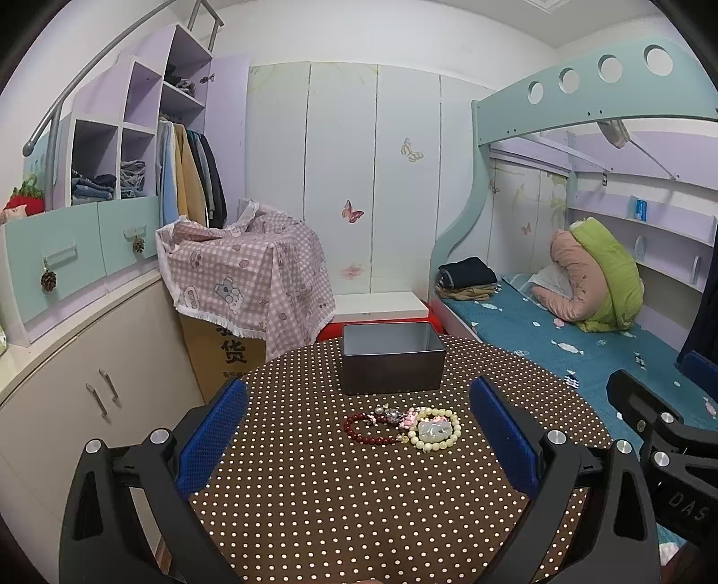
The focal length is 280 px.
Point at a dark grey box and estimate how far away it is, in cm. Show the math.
Location: (385, 357)
Opposite edges: (342, 359), (444, 356)
Size in pixels = sqrt((444 - 342)^2 + (359 - 356)^2) = 102 px
True size: about 14.1 cm
Distance from the camera = focal length * true size / size in pixels = 280 * 14.1 / 102 = 38.7 cm
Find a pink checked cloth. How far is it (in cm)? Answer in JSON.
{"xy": [260, 282], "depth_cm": 84.9}
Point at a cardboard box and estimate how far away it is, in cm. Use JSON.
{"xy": [220, 356], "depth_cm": 98.2}
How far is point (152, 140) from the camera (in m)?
0.76
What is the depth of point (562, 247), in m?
1.28
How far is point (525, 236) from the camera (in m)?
1.72
